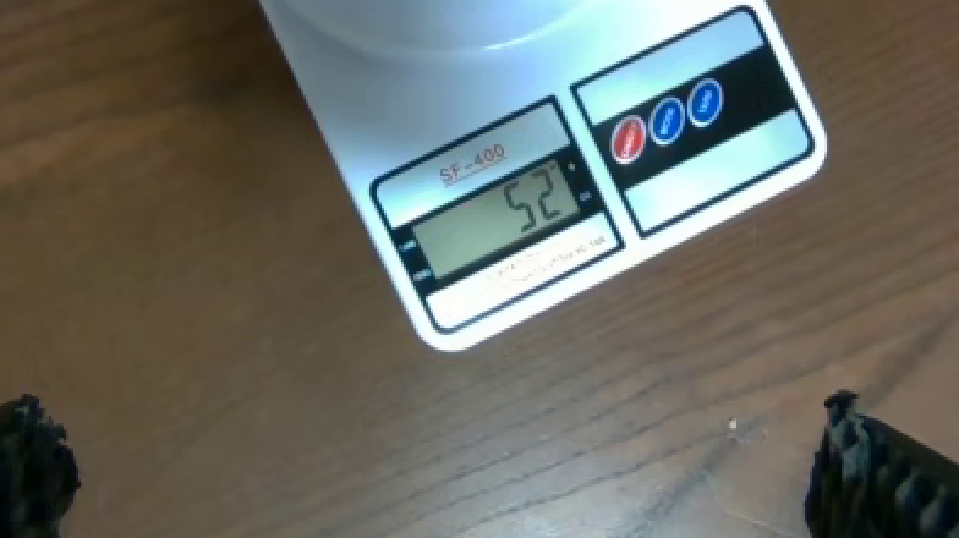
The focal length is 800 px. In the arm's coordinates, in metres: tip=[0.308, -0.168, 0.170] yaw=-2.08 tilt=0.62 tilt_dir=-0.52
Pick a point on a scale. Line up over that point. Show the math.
Scale: at (490, 289)
Where the gripper would land: (437, 362)
Gap right in the image ~ 0.016 m
Gap up in the image ~ 0.024 m
Image right, in the arm's axes = (cos(yaw), sin(yaw)) = (cos(-2.08), sin(-2.08)) = (-0.487, -0.873)
Image up, in the arm's axes = (-sin(yaw), cos(yaw)) = (0.873, -0.487)
Move = gap right * image right + gap up * image up = 0.016 * (-0.487, -0.873) + 0.024 * (0.873, -0.487) = (0.013, -0.026) m
New position = tip + move = (0.308, -0.168) + (0.013, -0.026) = (0.321, -0.194) m
Distance to move = sqrt(0.013**2 + (-0.026)**2) = 0.029 m
Lined up to begin with (within 0.02 m)? 0.029 >= 0.02, so no
